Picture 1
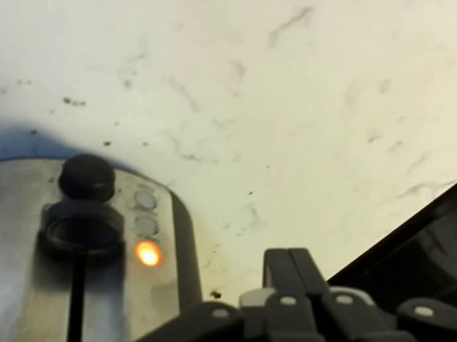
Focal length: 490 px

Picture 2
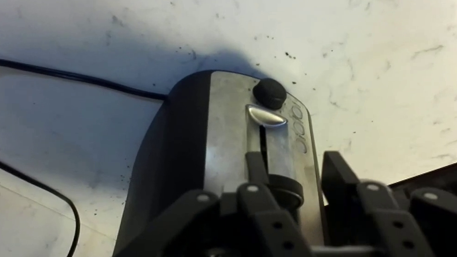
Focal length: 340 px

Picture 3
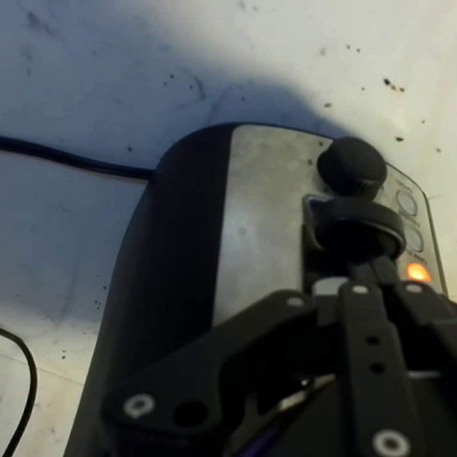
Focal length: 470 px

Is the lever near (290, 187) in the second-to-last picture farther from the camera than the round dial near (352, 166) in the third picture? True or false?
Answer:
True.
